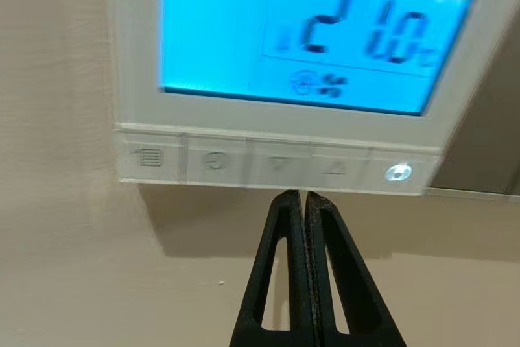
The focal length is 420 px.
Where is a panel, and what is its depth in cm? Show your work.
Location: (300, 117)
Opposite edges: (118, 87), (476, 87)
Size in pixels = 476 - 118 = 358 px
Real size ≈ 8.9 cm
Distance = focal length · real size / size in pixels = 420 · 8.9 / 358 = 10.4 cm
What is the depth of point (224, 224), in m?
0.144
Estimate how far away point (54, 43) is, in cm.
9.9
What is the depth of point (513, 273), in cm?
19.0
